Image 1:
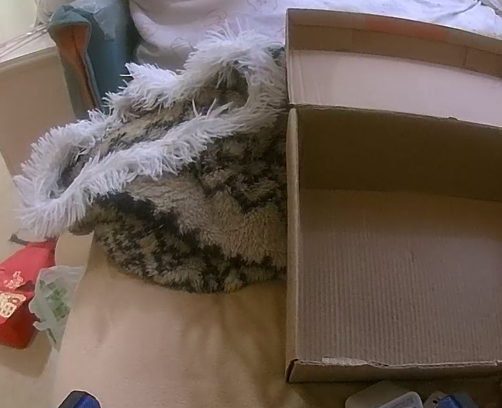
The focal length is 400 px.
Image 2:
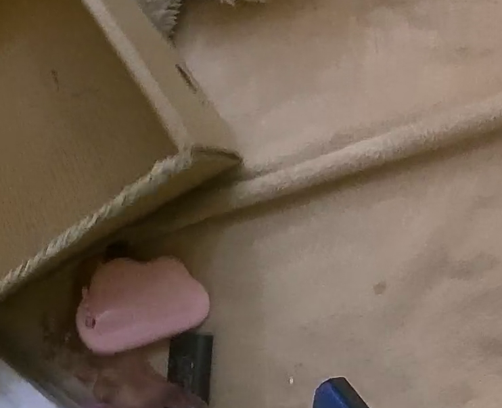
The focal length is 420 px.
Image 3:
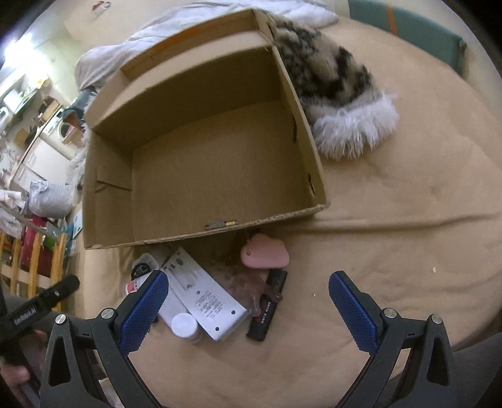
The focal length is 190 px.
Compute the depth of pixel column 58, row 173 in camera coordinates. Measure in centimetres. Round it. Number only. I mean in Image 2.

19

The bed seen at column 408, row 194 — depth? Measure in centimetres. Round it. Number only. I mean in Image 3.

18

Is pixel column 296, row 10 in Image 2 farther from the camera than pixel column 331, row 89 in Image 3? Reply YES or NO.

NO

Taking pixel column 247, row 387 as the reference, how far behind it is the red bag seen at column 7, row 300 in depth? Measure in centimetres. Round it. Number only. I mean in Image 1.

53

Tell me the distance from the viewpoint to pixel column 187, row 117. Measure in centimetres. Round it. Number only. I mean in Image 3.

25

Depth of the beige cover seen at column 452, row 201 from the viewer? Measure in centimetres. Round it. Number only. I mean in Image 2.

15

